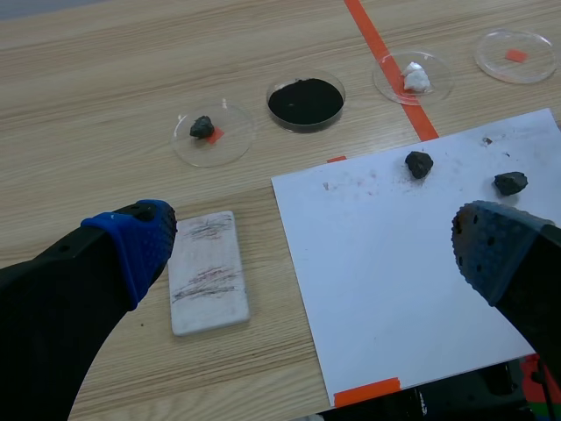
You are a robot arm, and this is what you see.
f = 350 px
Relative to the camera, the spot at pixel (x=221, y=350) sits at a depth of 0.274 meters.
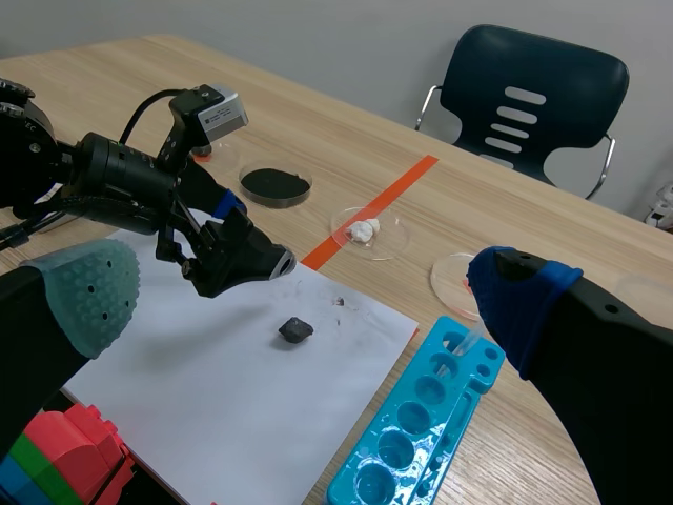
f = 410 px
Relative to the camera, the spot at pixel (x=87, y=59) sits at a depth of 0.715 meters.
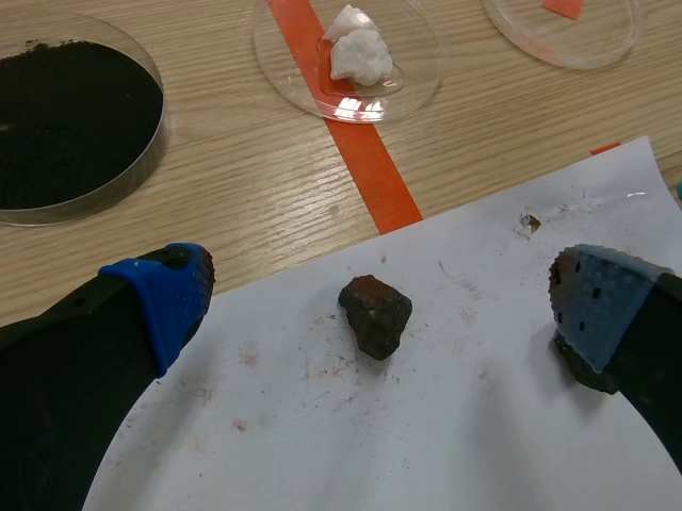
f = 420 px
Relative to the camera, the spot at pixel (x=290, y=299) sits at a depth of 0.152 meters.
